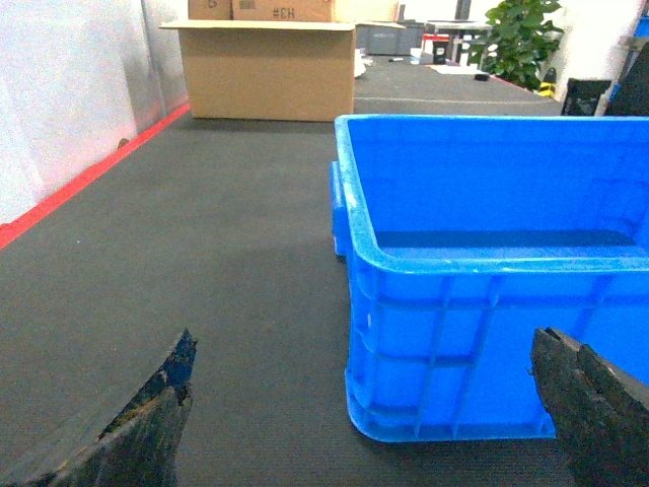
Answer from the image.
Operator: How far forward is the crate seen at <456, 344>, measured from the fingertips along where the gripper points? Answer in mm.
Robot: 116 mm from the fingertips.
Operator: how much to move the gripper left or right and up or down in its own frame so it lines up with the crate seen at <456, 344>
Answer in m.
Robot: Move 0.068 m right and 0.108 m down.
